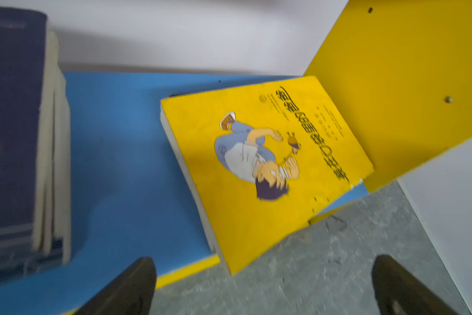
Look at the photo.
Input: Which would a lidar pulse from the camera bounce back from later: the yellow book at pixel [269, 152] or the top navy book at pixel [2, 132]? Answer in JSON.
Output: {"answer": "the yellow book"}
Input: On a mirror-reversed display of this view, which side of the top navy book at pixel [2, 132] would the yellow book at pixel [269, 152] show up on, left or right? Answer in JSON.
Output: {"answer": "left"}
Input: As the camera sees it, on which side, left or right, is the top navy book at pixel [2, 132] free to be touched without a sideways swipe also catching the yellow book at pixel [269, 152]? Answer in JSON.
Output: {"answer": "left"}
